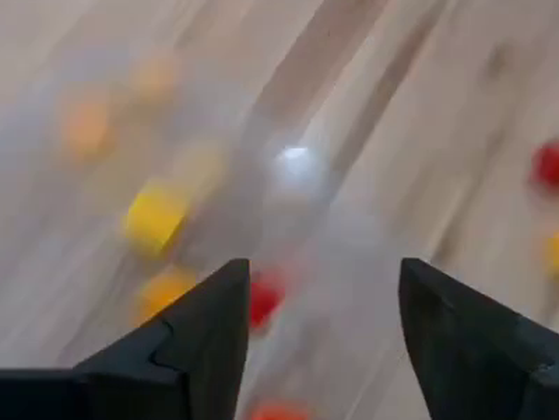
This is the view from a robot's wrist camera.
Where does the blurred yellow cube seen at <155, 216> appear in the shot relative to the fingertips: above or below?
above
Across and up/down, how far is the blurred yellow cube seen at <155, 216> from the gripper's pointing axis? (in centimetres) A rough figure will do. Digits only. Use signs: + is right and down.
[-9, 5]
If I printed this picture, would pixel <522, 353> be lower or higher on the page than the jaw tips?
lower
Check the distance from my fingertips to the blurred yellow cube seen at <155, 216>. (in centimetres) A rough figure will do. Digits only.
20
